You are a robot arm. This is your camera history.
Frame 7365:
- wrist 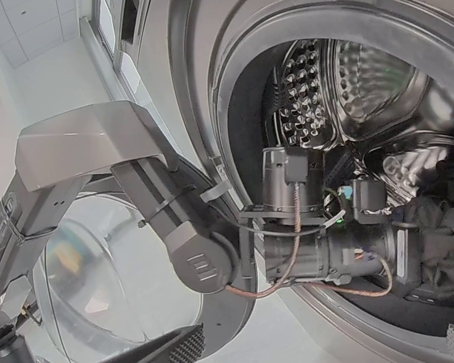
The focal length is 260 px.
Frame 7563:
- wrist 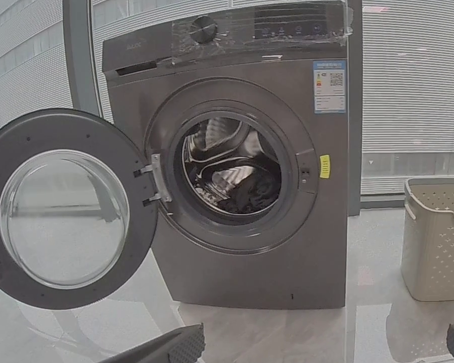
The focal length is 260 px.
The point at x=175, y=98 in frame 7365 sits 320 mm from the camera.
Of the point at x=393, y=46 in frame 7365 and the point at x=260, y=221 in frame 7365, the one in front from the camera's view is the point at x=393, y=46 in frame 7365.
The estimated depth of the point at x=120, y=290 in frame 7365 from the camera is 425 mm.
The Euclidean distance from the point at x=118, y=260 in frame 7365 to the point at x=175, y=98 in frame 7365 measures 250 mm.
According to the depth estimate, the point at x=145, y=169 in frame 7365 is 237 mm from the camera.
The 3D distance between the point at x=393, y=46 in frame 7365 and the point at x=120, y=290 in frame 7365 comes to 480 mm.
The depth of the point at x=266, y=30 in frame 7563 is 492 mm.
